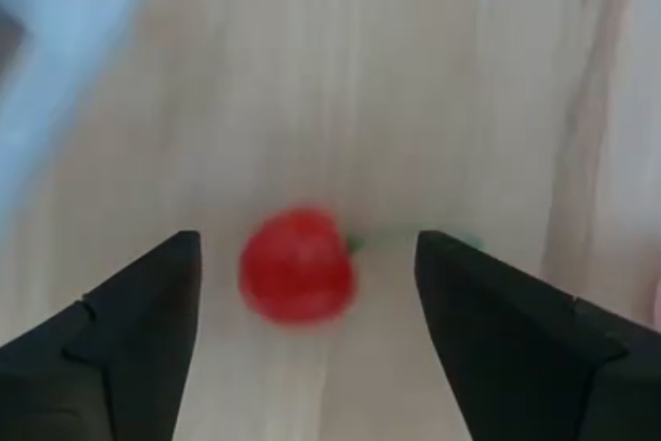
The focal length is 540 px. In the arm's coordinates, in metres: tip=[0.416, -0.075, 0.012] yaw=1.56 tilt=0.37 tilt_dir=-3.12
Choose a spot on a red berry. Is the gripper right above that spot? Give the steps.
Red berry: at (295, 271)
Where the gripper would land: (313, 259)
Offset right in the picture ≈ -0.003 m
Offset up in the picture ≈ -0.003 m
Picture right, in the arm's axes = (cos(yaw), sin(yaw)) = (cos(1.56), sin(1.56)) = (0.011, 1.000)
Picture up, in the arm's axes = (-sin(yaw), cos(yaw)) = (-1.000, 0.011)
Move = offset right * picture right + offset up * picture up = -0.003 * (0.011, 1.000) + (-0.003) * (-1.000, 0.011) = (0.003, -0.003) m
New position = tip + move = (0.416, -0.075) + (0.003, -0.003) = (0.419, -0.078) m
Length of the move = sqrt(0.003^2 + (-0.003)^2) = 0.004 m
Lined up (within 0.02 m)? 0.004 < 0.02, so yes
